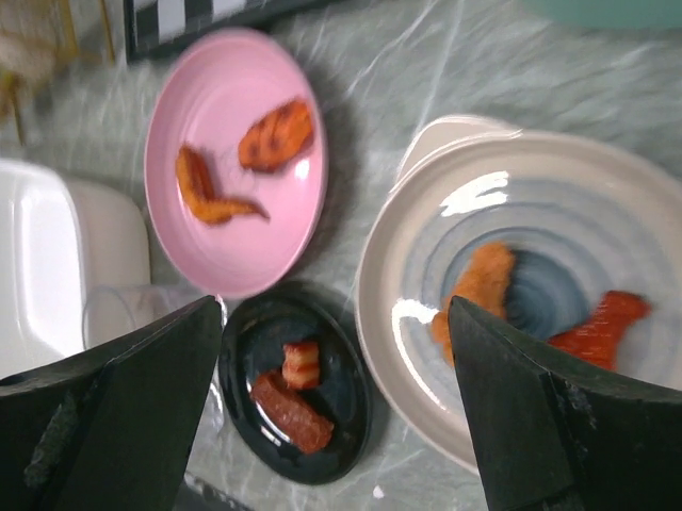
Question: In this photo, with respect to the food plate at x=581, y=207, does the black plate at x=290, y=313 appear left or right?
A. right
B. left
Answer: B. left

Question: In image coordinates, is the pink plate at x=236, y=75 located right or left of the food plate at x=581, y=207?
A. right
B. left
Answer: B. left

Question: The pink plate at x=236, y=75 remains still. In the picture, must the food plate at x=581, y=207 travel down or up to get to it?
A. up
B. down
Answer: A. up

Question: Which vertical direction in the frame gets the black plate at x=290, y=313 over to the pink plate at x=236, y=75?
A. down
B. up
Answer: B. up

Question: which direction in depth does the food plate at x=581, y=207 travel to get to the pink plate at x=236, y=75: farther from the camera or closer to it?
A. closer
B. farther
Answer: B. farther

Question: From where the camera sits, is the food plate at x=581, y=207 farther or closer than the black plate at x=290, y=313?
A. closer
B. farther
Answer: A. closer

